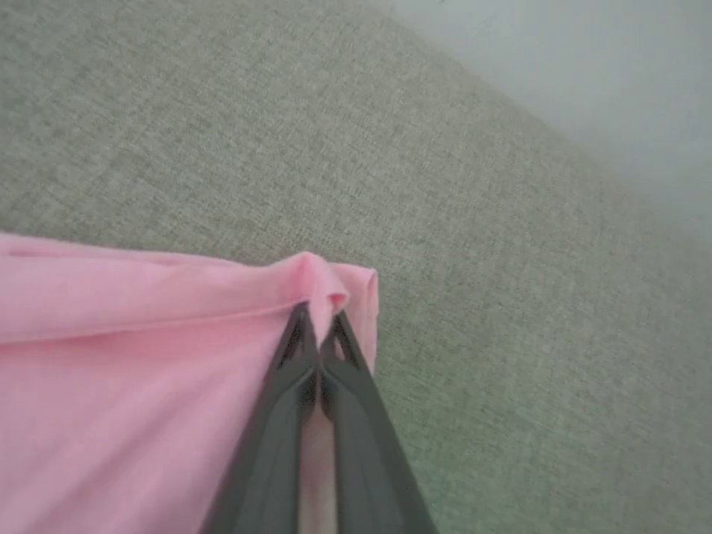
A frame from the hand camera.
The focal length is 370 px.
| larger camera distance the spot at x=154, y=93 or the spot at x=500, y=317 | spot at x=500, y=317 |
| more distant: the spot at x=588, y=412 or the spot at x=114, y=165 | spot at x=588, y=412 |
| measured distance the spot at x=8, y=59 to the spot at x=114, y=165 (millimeters) | 47 |
